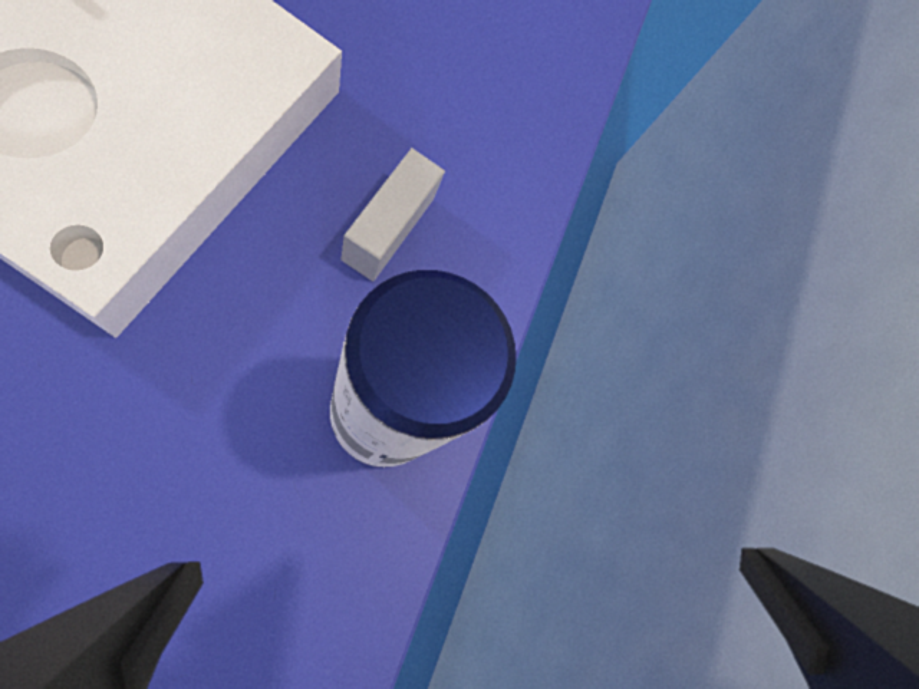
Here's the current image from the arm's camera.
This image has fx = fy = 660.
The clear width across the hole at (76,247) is 2.1 cm.
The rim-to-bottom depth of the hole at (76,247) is 1.4 cm.
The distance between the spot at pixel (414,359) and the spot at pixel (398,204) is 14.2 cm.
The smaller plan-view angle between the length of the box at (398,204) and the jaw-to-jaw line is 57°.
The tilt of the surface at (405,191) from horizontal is 0°.
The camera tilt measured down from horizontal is 71°.
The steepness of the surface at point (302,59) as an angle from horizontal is 0°.
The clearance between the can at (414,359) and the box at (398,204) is 4.1 cm.
